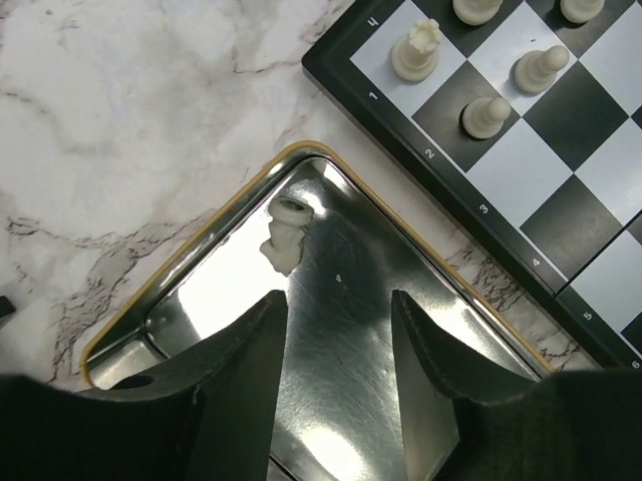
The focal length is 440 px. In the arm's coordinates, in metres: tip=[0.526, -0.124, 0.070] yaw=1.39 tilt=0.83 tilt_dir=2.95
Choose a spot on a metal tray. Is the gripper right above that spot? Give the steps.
Metal tray: pixel (368, 258)
Spot straight below the gripper: (340, 284)
Error right in the image ≈ 0.012 m
Error up in the image ≈ 0.011 m
Image right, in the arm's axes = (cos(yaw), sin(yaw)) = (cos(1.39), sin(1.39)) = (0.180, 0.984)
Image up, in the arm's axes = (-sin(yaw), cos(yaw)) = (-0.984, 0.180)
Move = error right × image right + error up × image up = 0.012 × (0.180, 0.984) + 0.011 × (-0.984, 0.180) = (-0.009, 0.014) m
Target = tip + move = (0.526, -0.124) + (-0.009, 0.014) = (0.517, -0.110) m
Distance to move = √((-0.009)² + 0.014²) = 0.017 m
Lined up (within 0.02 m)? 0.017 < 0.02, so yes
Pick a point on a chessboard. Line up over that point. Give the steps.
Chessboard: pixel (616, 194)
Spot straight below the gripper: (340, 284)
Error right in the image ≈ 0.114 m
Error up in the image ≈ 0.038 m
Image right, in the arm's axes = (cos(yaw), sin(yaw)) = (cos(1.39), sin(1.39)) = (0.180, 0.984)
Image up, in the arm's axes = (-sin(yaw), cos(yaw)) = (-0.984, 0.180)
Move = error right × image right + error up × image up = 0.114 × (0.180, 0.984) + 0.038 × (-0.984, 0.180) = (-0.017, 0.119) m
Target = tip + move = (0.526, -0.124) + (-0.017, 0.119) = (0.509, -0.005) m
Distance to move = √((-0.017)² + 0.119²) = 0.120 m
Lined up before the move (within 0.02 m)? 0.120 ≥ 0.02, so no
